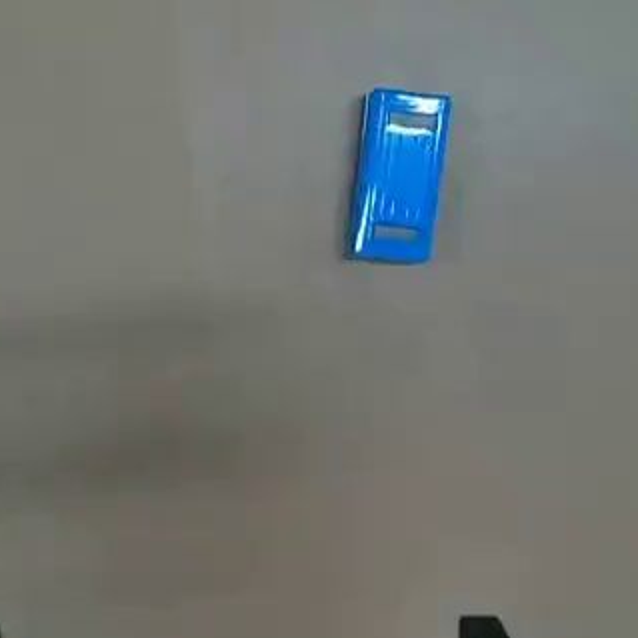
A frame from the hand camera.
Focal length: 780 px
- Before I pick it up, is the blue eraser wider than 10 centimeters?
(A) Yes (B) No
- (B) No
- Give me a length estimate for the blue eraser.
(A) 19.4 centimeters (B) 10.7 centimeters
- (B) 10.7 centimeters
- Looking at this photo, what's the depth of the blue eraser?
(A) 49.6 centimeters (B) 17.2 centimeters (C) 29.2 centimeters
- (A) 49.6 centimeters
